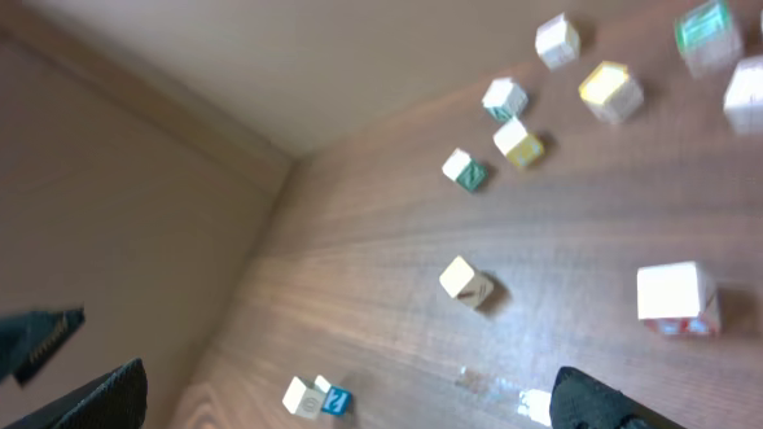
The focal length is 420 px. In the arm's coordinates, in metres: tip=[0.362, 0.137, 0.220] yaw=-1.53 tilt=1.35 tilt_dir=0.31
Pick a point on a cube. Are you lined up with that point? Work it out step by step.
Cube: pixel (678, 289)
Spot straight below the gripper: below the image
Gap right in the image ≈ 0.046 m
Gap up in the image ≈ 0.104 m
Image right, in the arm's axes = (cos(yaw), sin(yaw)) = (cos(-1.53), sin(-1.53)) = (0.041, -0.999)
Image up, in the arm's axes = (-sin(yaw), cos(yaw)) = (0.999, 0.041)
Move = gap right × image right + gap up × image up = 0.046 × (0.041, -0.999) + 0.104 × (0.999, 0.041) = (0.106, -0.042) m
New position = tip + move = (0.362, 0.137) + (0.106, -0.042) = (0.468, 0.095) m
Distance to move = √(0.106² + (-0.042)²) = 0.114 m
Lined up (within 0.02 m)? 0.114 ≥ 0.02, so no
